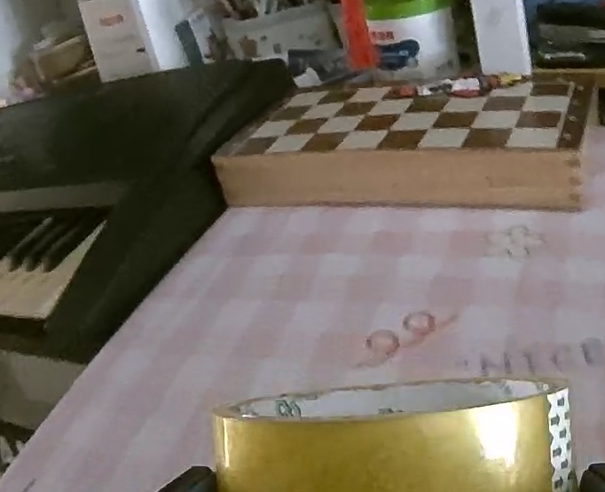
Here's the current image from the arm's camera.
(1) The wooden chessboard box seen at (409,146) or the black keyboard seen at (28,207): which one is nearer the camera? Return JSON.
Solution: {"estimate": "wooden chessboard box"}
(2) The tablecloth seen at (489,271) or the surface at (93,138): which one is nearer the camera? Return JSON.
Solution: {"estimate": "tablecloth seen at (489,271)"}
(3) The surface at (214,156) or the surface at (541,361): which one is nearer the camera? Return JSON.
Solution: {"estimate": "surface at (541,361)"}
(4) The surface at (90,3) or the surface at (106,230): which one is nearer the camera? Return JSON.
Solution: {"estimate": "surface at (106,230)"}
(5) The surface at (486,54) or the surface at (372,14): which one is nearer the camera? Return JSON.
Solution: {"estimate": "surface at (486,54)"}
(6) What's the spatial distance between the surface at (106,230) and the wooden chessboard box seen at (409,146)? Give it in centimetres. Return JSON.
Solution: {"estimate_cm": 24.6}
